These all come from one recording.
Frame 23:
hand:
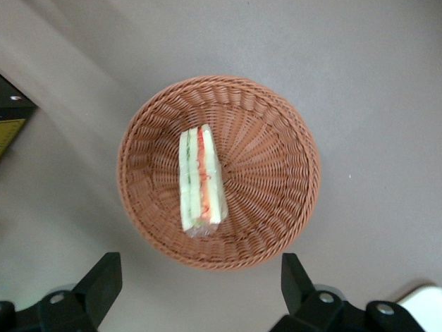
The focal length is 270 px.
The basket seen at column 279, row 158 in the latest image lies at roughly 42.3 cm from the camera.
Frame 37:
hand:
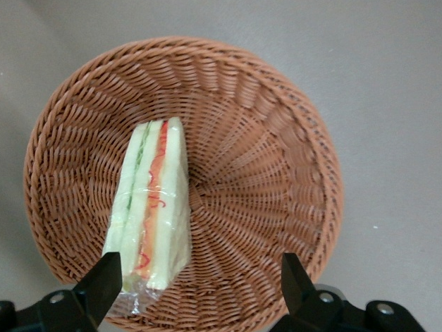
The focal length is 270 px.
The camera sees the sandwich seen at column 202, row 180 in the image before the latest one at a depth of 35.3 cm.
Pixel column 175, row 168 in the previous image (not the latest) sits 43.4 cm from the camera.
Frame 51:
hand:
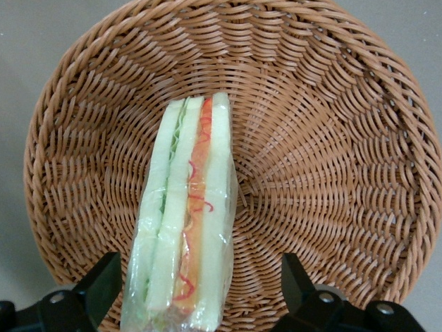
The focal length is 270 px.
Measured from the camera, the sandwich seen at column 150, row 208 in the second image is 20.7 cm away.
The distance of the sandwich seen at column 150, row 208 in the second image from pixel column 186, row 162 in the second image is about 6.7 cm.
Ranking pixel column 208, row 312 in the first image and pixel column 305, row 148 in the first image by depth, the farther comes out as pixel column 208, row 312 in the first image.
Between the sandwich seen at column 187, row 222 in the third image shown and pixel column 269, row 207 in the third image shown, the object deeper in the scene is pixel column 269, row 207 in the third image shown.
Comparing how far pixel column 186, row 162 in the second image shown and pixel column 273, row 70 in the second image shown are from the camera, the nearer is pixel column 273, row 70 in the second image shown.
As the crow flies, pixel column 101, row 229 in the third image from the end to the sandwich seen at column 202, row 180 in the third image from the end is 24.9 cm.
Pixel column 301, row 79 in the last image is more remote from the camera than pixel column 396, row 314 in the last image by 11.4 cm.
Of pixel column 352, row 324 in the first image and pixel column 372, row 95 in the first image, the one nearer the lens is pixel column 352, row 324 in the first image.
